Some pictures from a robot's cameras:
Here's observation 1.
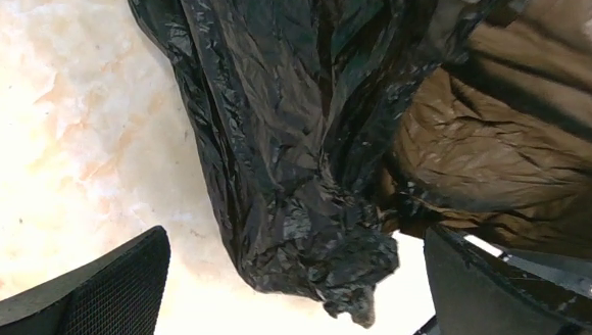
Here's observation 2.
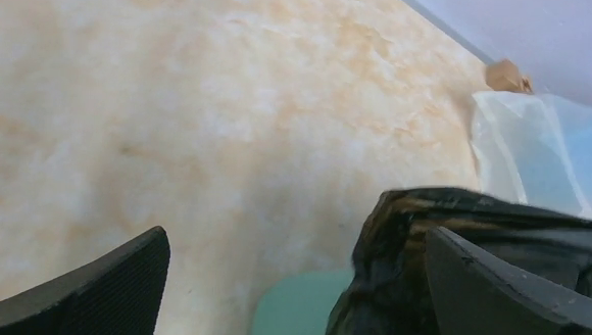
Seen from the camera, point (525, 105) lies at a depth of 53.4 cm.
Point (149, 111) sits 36.0 cm from the camera.
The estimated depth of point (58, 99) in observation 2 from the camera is 32.5 cm.
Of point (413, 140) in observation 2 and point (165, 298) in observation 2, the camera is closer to point (165, 298) in observation 2.
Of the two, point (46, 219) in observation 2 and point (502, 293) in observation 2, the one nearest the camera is point (502, 293) in observation 2.
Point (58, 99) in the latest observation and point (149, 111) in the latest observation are 6.6 cm apart.
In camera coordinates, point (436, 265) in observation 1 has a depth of 13.7 cm.
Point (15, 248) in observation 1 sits 28.7 cm from the camera.
